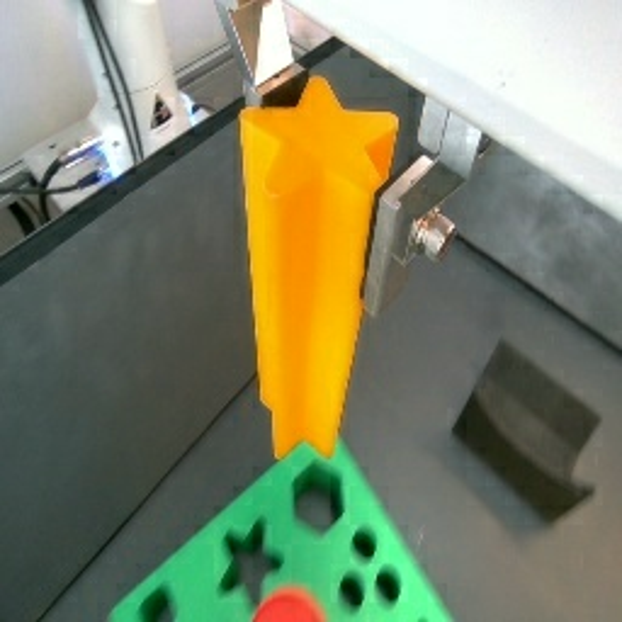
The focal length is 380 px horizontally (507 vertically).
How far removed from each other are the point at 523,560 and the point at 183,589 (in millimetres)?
332

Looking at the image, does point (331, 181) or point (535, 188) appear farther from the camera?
point (535, 188)

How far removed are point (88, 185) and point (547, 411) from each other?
0.692 m

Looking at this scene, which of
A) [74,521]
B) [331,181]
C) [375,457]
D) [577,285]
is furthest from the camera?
[577,285]

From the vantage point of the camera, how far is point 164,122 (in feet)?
1.819

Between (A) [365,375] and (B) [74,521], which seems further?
(A) [365,375]

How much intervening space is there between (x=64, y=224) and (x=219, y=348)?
0.612 ft

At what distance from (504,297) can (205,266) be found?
1.364 ft

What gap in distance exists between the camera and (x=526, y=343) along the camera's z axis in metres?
0.507

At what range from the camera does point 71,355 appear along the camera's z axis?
363mm

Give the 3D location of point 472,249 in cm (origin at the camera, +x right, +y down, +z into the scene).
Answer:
(26.0, -7.5, 58.3)

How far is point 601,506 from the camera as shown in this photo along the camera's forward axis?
0.408m

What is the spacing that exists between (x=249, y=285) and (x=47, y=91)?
0.601 meters

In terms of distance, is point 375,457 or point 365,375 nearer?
point 375,457

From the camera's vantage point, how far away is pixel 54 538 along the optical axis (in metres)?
0.359

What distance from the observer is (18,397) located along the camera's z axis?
34.0 cm

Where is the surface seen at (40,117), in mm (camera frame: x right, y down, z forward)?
(-527, -294, 753)

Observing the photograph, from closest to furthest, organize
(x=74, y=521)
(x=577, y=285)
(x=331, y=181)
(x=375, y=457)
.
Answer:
(x=331, y=181) → (x=74, y=521) → (x=375, y=457) → (x=577, y=285)

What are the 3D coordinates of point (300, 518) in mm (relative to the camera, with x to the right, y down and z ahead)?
(-4, 162, 399)

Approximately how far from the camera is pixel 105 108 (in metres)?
0.535

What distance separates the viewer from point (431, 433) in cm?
44.7

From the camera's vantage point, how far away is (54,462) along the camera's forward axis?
1.171ft

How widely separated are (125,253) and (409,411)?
34.7 cm
